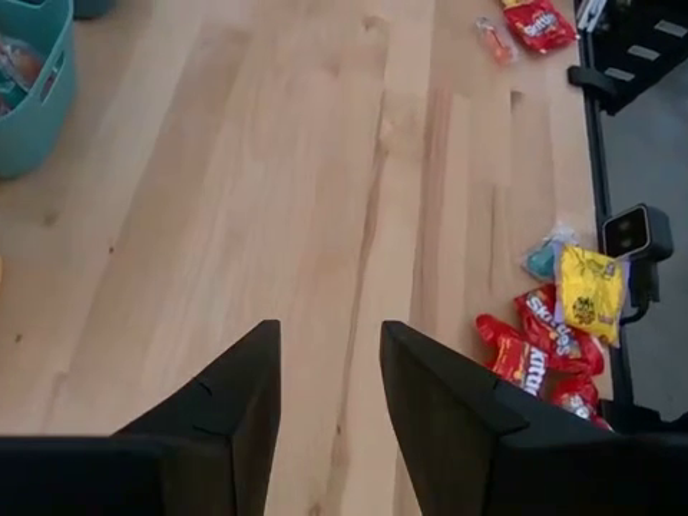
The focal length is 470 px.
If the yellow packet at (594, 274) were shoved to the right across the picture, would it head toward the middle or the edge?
The edge

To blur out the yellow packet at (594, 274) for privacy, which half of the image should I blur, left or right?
Right

